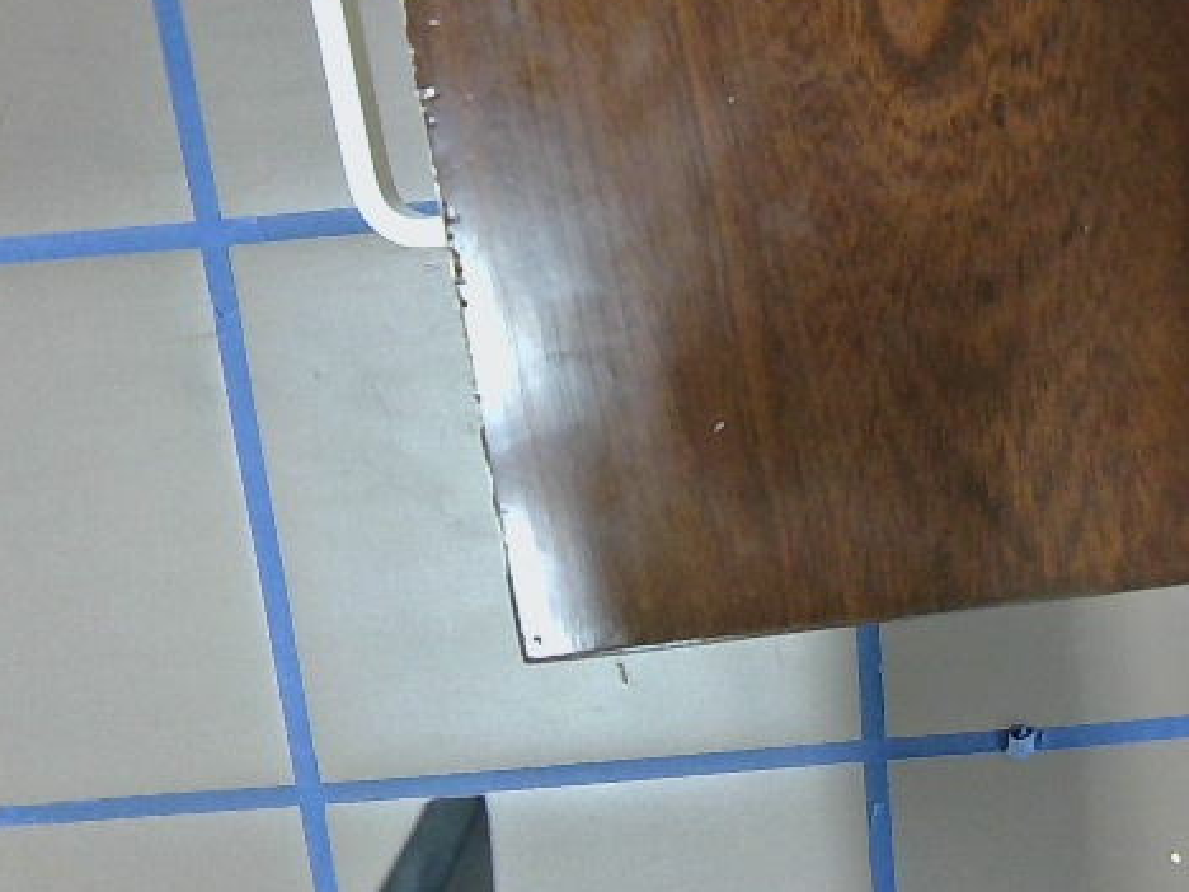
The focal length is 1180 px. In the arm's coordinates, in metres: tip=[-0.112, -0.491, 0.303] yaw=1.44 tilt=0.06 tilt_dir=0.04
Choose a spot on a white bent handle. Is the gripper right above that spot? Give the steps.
White bent handle: at (369, 179)
Spot straight below the gripper: (806, 577)
Gap right in the image ≈ -0.105 m
Gap up in the image ≈ 0.088 m
Image right, in the arm's axes = (cos(yaw), sin(yaw)) = (cos(1.44), sin(1.44)) = (0.130, 0.991)
Image up, in the arm's axes = (-sin(yaw), cos(yaw)) = (-0.991, 0.130)
Move = gap right × image right + gap up × image up = -0.105 × (0.130, 0.991) + 0.088 × (-0.991, 0.130) = (-0.101, -0.093) m
New position = tip + move = (-0.112, -0.491) + (-0.101, -0.093) = (-0.213, -0.584) m
Distance to move = √((-0.101)² + (-0.093)²) = 0.137 m
Lined up (within 0.02 m)? 0.137 ≥ 0.02, so no
